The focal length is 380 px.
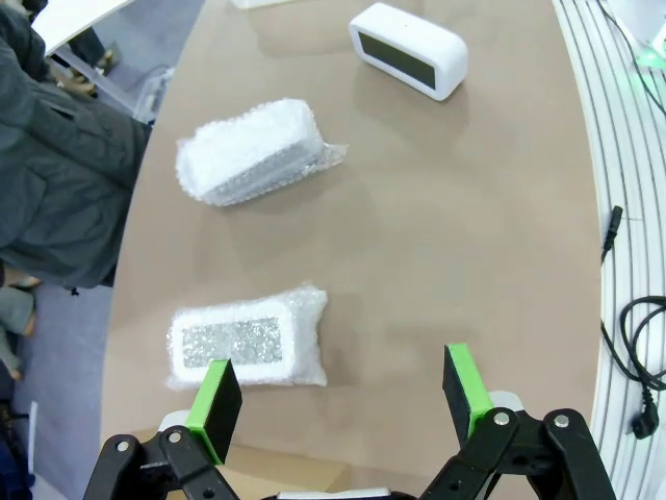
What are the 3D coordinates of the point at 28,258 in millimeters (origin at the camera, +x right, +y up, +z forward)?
(-520, -4, 490)

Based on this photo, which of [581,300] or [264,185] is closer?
[581,300]

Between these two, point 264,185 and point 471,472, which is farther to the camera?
point 264,185

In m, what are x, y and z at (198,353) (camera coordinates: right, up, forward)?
(-0.136, -0.096, 0.349)

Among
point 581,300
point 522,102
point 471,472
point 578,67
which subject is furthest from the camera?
point 578,67

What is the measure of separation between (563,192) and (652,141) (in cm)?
31.0

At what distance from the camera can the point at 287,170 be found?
0.394 m

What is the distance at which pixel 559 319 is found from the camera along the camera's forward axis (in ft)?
1.037

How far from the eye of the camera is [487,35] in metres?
0.402

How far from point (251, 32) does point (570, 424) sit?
618 mm

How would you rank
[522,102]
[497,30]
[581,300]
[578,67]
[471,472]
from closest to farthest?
[471,472] < [581,300] < [522,102] < [497,30] < [578,67]

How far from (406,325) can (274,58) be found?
401mm

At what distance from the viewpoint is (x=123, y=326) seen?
455mm

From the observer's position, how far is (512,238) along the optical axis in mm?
346

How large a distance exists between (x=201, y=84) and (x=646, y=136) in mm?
711

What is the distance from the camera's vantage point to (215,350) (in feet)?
1.132

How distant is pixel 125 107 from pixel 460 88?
217.5 cm

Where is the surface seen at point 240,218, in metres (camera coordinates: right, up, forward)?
(-0.112, 0.045, 0.437)

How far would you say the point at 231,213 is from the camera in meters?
0.442

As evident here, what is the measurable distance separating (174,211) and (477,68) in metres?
0.426

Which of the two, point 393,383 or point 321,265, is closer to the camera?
point 393,383

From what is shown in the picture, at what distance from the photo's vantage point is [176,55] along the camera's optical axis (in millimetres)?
1963

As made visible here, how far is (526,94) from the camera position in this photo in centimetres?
37.2
